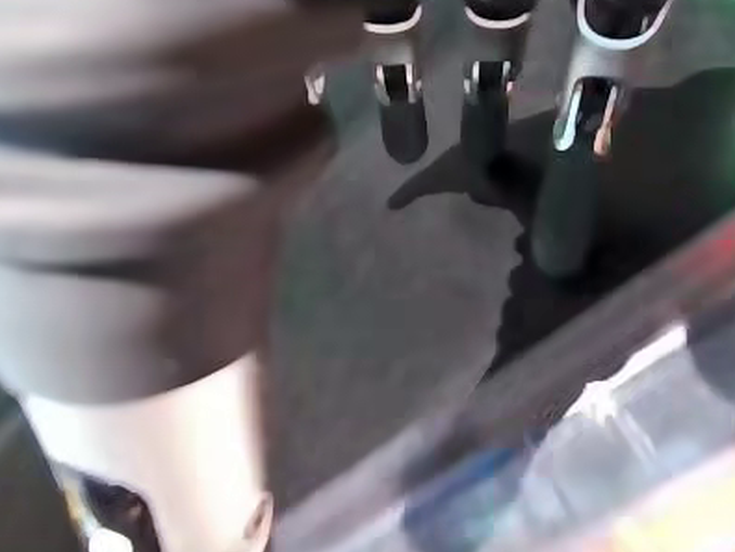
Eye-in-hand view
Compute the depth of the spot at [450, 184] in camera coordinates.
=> 202 mm
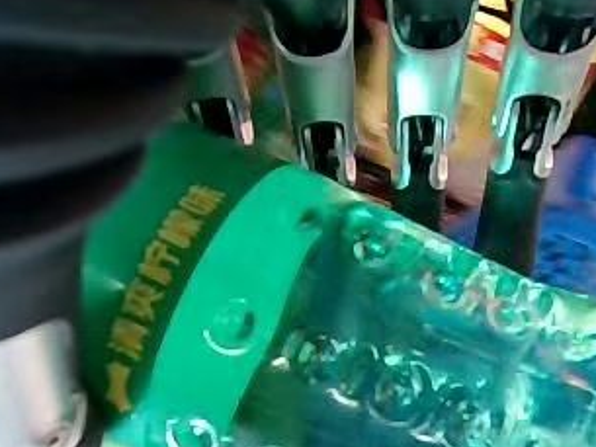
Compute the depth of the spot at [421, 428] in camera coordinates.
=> 95 mm
